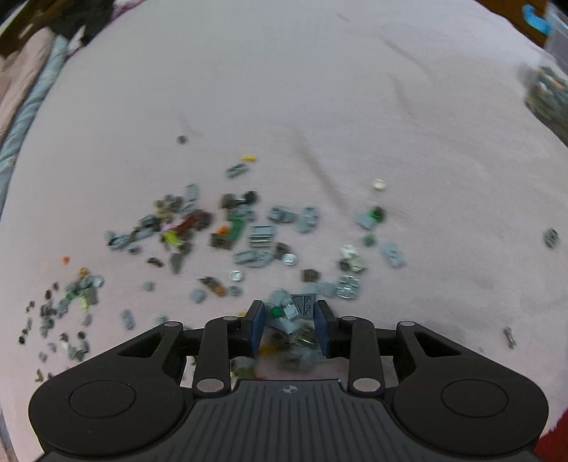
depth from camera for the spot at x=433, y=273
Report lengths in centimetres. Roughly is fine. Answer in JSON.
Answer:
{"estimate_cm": 16}
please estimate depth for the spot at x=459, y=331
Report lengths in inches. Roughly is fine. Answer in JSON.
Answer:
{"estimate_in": 6}
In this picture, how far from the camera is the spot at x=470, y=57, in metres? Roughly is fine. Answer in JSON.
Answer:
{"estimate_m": 0.22}
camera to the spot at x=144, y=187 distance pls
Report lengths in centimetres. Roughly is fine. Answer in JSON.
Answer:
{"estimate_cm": 23}
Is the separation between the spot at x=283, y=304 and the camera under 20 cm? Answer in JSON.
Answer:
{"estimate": true}
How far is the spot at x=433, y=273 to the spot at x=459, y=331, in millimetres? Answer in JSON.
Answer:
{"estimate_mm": 44}
